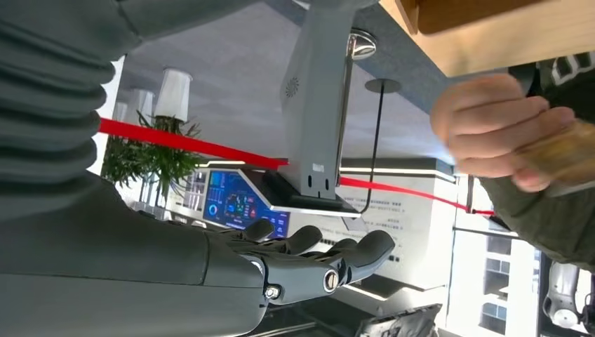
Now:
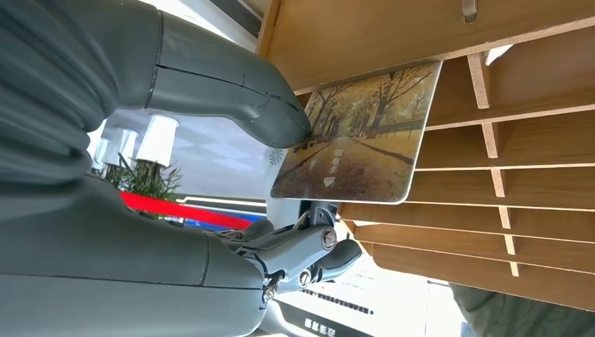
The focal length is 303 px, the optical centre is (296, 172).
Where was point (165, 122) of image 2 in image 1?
[178, 77]
